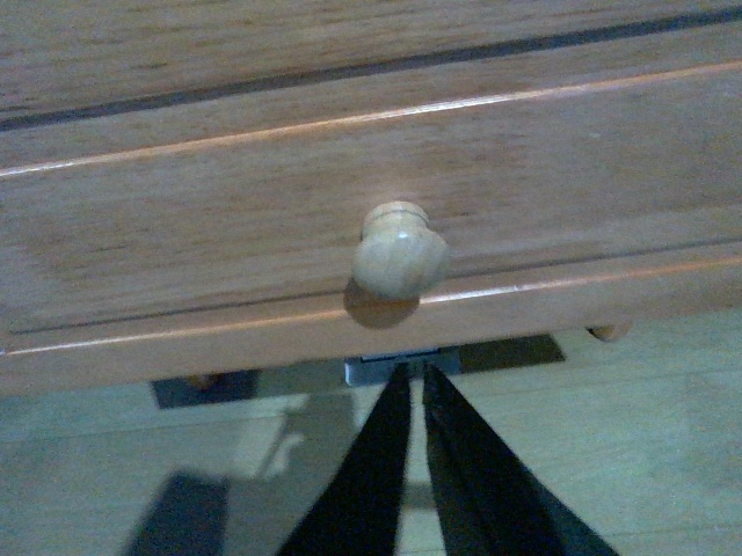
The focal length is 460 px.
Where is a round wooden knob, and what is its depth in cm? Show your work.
Location: (400, 261)
Opposite edges: (391, 298), (416, 206)
Apparent size = sqrt((416 - 391)^2 + (298 - 206)^2) = 95 px
True size ≈ 2.4 cm
Depth = focal length * true size / apparent size = 460 * 2.4 / 95 = 11.6 cm
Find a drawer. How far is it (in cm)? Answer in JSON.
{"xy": [176, 232], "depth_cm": 12.1}
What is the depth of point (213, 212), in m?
0.117
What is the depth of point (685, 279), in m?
0.150
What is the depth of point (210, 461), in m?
0.428
